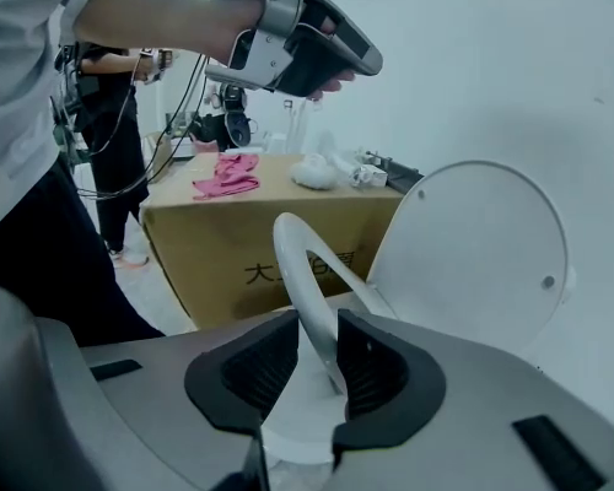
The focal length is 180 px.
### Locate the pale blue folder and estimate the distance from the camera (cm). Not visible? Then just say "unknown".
unknown

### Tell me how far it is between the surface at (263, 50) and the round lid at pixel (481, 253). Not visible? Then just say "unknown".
approx. 40 cm

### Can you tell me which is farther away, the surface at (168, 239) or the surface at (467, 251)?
the surface at (168, 239)

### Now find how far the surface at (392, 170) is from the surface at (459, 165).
approx. 41 cm

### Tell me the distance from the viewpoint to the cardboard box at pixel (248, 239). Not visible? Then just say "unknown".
approx. 45 cm

